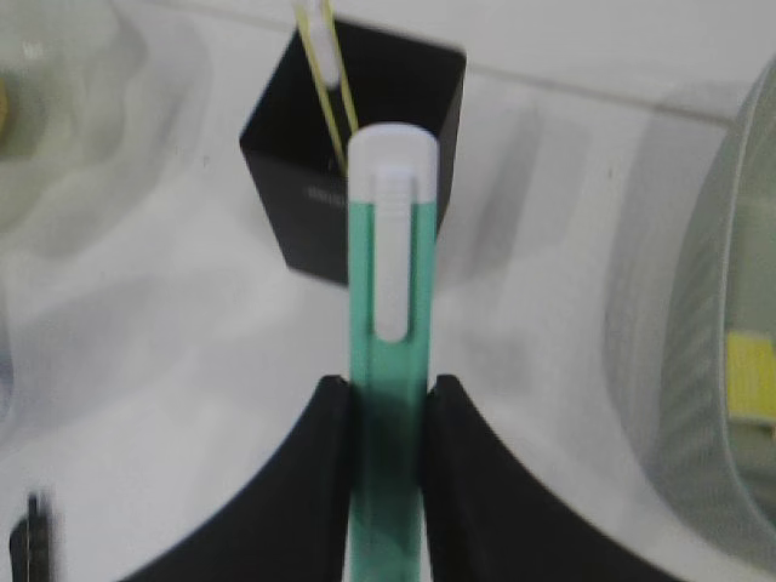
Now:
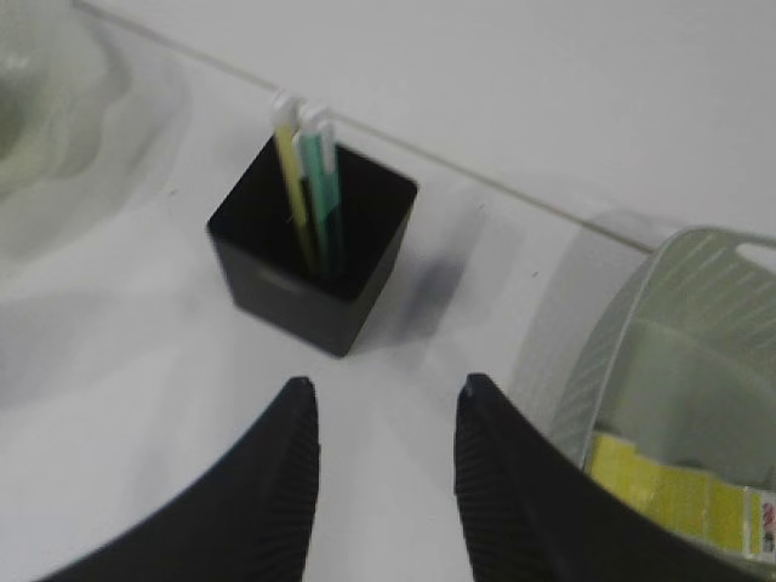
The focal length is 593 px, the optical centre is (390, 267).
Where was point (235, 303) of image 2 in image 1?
[287, 263]
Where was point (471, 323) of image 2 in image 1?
[547, 240]
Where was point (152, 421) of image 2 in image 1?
[221, 397]
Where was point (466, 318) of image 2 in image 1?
[540, 236]
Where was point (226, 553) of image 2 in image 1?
on the gripper
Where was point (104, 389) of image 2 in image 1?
[167, 373]
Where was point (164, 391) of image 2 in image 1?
[229, 364]
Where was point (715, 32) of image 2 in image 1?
out of view
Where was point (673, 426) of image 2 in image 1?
out of view
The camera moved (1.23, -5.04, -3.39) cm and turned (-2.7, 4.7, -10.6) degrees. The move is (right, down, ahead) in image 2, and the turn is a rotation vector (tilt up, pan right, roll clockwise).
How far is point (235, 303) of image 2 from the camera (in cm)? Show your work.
Same point in image 1: (287, 263)
Lens distortion: small
With the camera's turn undone = (287, 263) rotated by (2.7, -4.7, 10.6) degrees = (241, 211)
Shift in y = 211 - 303 = -92 px
Pixels from centre = 211 - 267 = -56 px
Depth = (focal length × move down - pixels from centre × move ahead) / shift = (593 × (-5.04) - (-56) × (-3.39)) / (-92) = (-2988.72 - 189.84) / (-92) = -3178.56 / (-92) = 34.5 cm
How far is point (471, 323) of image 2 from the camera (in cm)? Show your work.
Same point in image 1: (547, 240)
Lens distortion: small
With the camera's turn undone = (547, 240) rotated by (2.7, -4.7, 10.6) degrees = (501, 237)
Shift in y = 237 - 323 = -86 px
Pixels from centre = 237 - 267 = -30 px
Depth = (focal length × move down - pixels from centre × move ahead) / shift = (593 × (-5.04) - (-30) × (-3.39)) / (-86) = (-2988.72 - 101.7) / (-86) = -3090.42 / (-86) = 35.9 cm
